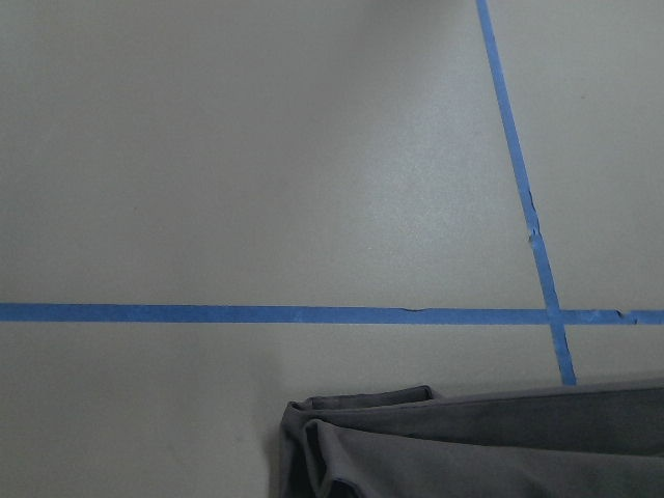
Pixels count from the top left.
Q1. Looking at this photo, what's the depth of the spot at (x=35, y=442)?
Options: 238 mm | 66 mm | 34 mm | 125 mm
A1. 238 mm

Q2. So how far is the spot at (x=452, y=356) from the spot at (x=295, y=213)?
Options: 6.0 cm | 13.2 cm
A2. 13.2 cm

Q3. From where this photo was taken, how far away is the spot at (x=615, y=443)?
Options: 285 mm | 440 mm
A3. 285 mm

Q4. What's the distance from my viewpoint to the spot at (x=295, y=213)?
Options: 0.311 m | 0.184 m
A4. 0.311 m

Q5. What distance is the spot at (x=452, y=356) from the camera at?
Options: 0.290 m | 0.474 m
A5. 0.290 m

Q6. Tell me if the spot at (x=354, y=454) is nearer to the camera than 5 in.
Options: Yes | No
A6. No

